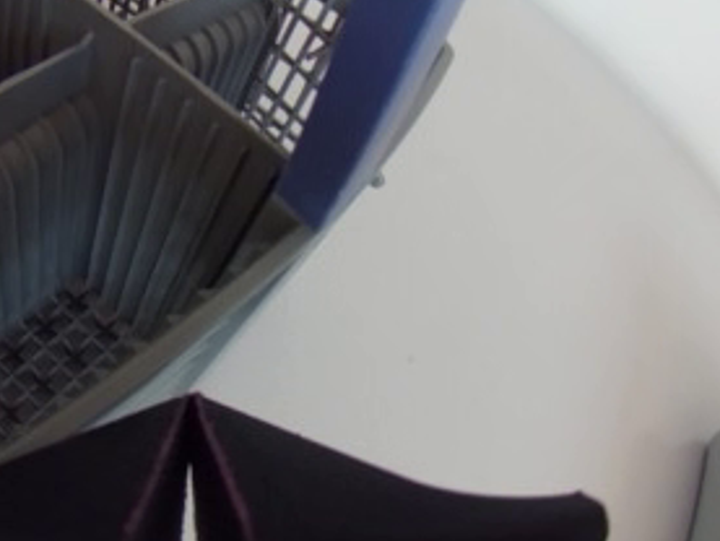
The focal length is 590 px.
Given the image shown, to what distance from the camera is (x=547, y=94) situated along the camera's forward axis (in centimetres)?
42.7

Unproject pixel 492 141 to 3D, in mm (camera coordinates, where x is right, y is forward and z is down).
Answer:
(85, 356, -77)

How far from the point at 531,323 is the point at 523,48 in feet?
0.859

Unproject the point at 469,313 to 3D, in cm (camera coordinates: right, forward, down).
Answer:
(5.2, 27.7, 2.0)

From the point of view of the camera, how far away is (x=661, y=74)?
511 mm

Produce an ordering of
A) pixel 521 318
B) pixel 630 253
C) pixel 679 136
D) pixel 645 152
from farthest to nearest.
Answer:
1. pixel 679 136
2. pixel 645 152
3. pixel 630 253
4. pixel 521 318

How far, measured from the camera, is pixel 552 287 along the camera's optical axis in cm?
31.6

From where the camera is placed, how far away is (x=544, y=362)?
286 mm

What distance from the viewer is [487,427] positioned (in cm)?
25.1

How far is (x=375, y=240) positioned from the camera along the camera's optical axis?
27.0cm

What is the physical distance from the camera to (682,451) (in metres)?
0.316

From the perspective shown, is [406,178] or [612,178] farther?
[612,178]

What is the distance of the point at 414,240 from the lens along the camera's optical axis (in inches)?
11.10

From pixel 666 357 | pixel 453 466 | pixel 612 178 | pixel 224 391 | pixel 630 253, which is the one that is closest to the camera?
pixel 224 391

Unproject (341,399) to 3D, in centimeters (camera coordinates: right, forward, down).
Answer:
(-0.6, 22.4, 4.9)

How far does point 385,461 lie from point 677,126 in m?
0.494

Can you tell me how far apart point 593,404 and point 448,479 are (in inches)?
4.28

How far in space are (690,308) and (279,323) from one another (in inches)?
12.83

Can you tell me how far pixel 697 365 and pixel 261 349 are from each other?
31.9 centimetres

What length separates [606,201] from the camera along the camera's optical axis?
15.49 inches

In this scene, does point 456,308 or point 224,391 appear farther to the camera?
point 456,308

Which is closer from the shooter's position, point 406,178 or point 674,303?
point 406,178

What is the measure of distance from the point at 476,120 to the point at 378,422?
21.1 centimetres
